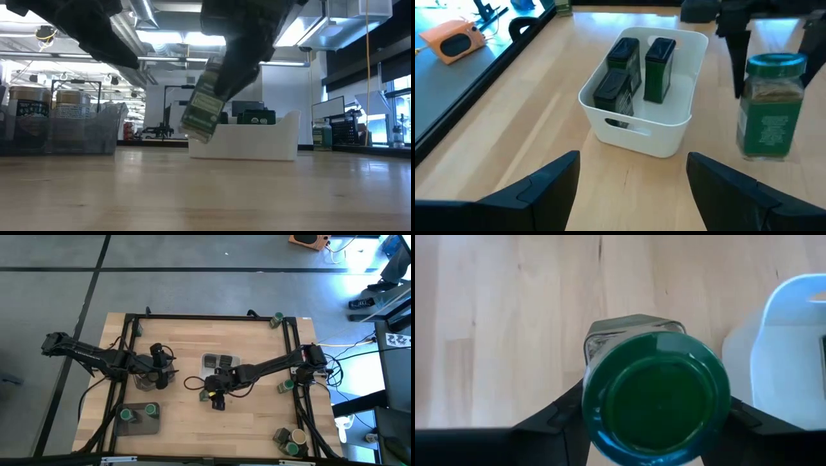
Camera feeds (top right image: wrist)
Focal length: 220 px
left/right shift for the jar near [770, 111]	139 mm to the right
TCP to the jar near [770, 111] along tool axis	100 mm
